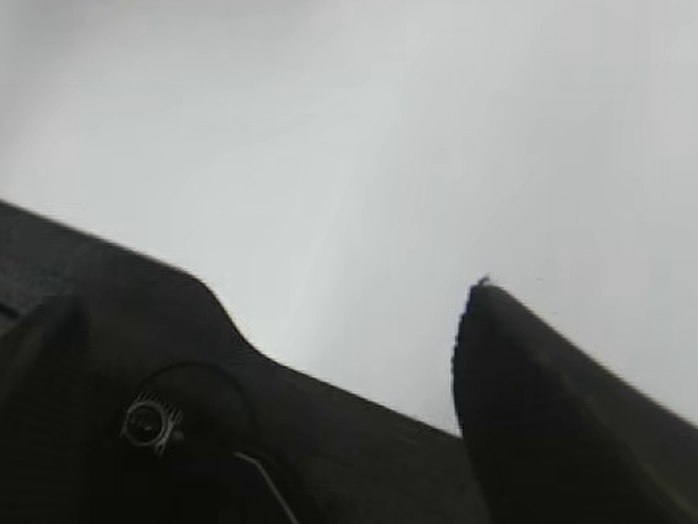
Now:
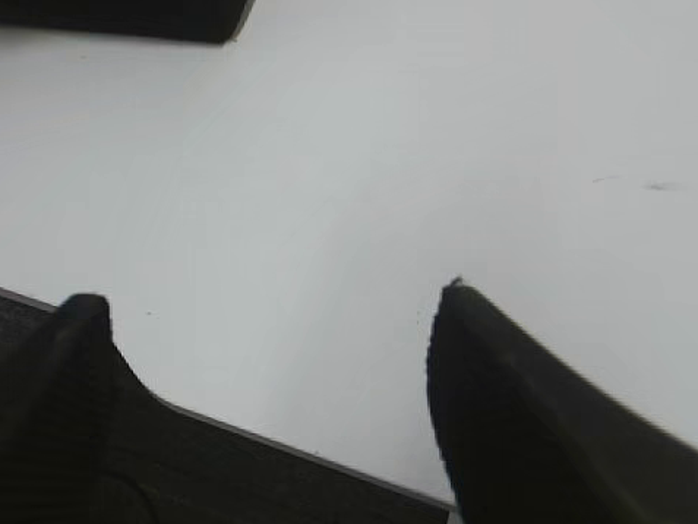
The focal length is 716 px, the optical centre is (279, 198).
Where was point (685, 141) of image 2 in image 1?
out of view
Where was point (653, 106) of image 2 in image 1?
out of view
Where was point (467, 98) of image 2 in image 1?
[597, 36]
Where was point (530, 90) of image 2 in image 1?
[671, 25]
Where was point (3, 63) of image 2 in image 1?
[105, 4]
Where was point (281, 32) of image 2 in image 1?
out of view
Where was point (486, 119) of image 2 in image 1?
[618, 61]
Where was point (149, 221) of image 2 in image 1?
[257, 175]
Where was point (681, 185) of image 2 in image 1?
out of view
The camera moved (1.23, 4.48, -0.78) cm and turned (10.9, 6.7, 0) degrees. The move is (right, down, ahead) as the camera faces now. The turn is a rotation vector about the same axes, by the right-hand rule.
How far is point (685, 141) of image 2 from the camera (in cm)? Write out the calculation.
Match in image 1: out of view, so can't triangulate
Depth by eye ≈ 37.5 cm
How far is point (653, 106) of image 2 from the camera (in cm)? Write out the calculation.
Match in image 1: out of view, so can't triangulate
Depth by eye ≈ 38.6 cm
